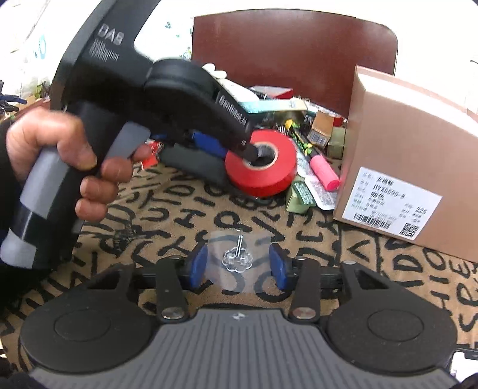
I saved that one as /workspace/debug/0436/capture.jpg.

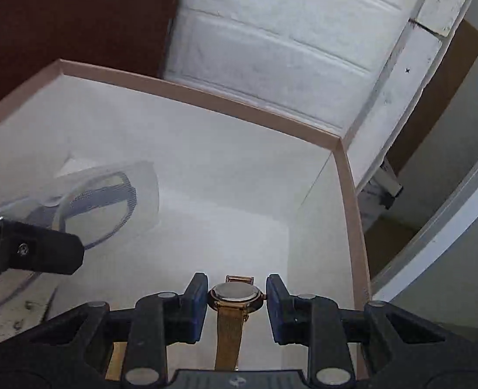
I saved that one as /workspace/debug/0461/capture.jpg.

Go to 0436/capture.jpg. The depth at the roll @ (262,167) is 8.1 inches.
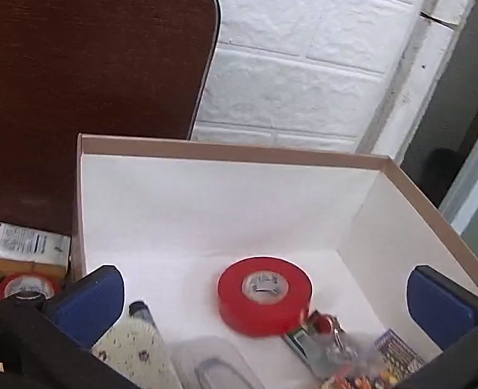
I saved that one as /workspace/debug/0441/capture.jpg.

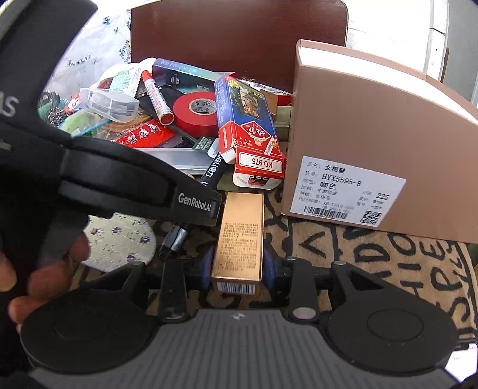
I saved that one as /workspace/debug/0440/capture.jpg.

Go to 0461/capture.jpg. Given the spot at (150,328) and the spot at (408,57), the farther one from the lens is the spot at (408,57).
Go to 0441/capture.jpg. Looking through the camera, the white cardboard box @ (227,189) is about 13.8 inches away.
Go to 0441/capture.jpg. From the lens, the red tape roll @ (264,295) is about 13.8 inches away.
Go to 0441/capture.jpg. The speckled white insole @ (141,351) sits 11.6 inches from the camera.
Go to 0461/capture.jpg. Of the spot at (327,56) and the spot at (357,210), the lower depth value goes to the spot at (357,210).
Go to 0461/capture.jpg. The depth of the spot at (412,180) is 54.6 inches.
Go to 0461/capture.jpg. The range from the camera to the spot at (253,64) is 12.5 inches.
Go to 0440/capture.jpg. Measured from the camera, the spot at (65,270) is 3.0 inches away.
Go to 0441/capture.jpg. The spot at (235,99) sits 15.9 inches from the camera.
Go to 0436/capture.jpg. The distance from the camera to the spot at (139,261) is 6.3 inches.
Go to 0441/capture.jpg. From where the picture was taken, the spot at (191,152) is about 12.6 inches away.
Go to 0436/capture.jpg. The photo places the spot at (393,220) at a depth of 6.3 inches.
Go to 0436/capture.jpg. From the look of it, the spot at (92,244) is 6.6 inches from the camera.
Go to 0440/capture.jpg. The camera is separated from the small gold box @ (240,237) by 5.1 inches.
